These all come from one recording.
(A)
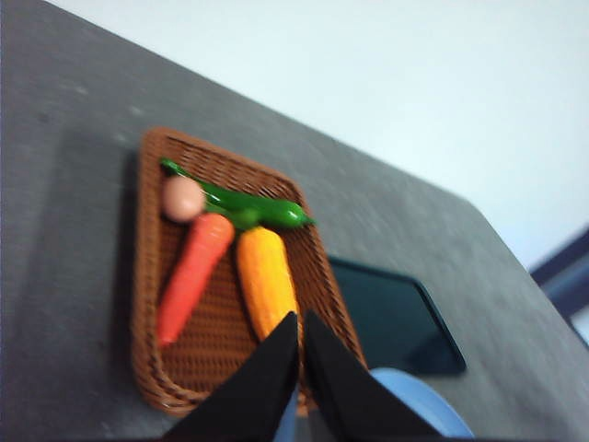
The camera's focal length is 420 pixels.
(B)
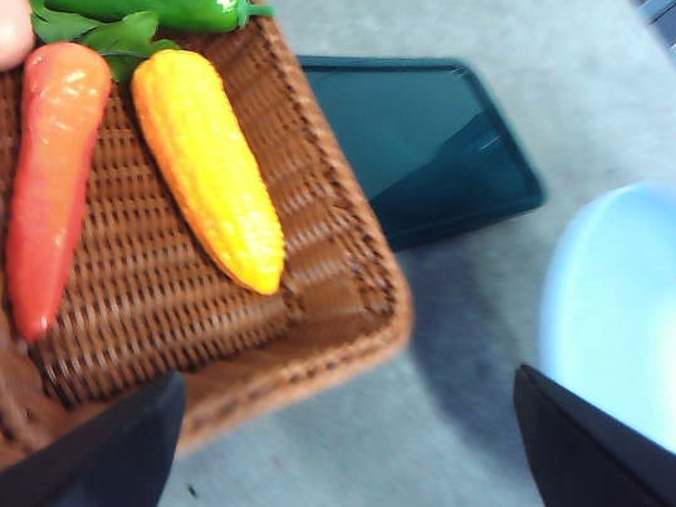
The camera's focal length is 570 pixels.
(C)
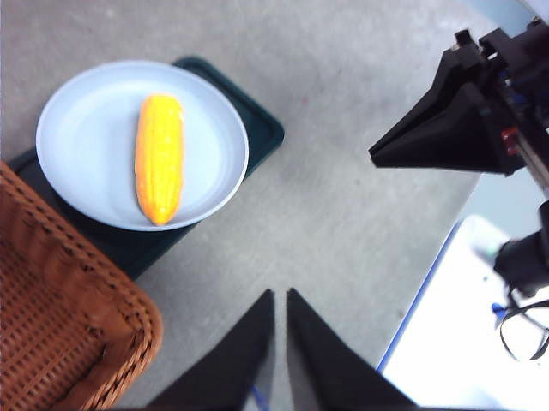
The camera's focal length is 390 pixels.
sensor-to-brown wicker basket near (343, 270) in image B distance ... 31.0cm.
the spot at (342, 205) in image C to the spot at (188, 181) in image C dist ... 18.3cm.
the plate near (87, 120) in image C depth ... 41.9cm.
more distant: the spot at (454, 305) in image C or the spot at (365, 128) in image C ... The spot at (365, 128) in image C.
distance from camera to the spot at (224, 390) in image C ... 7.1cm.
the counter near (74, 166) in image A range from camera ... 41.4cm.
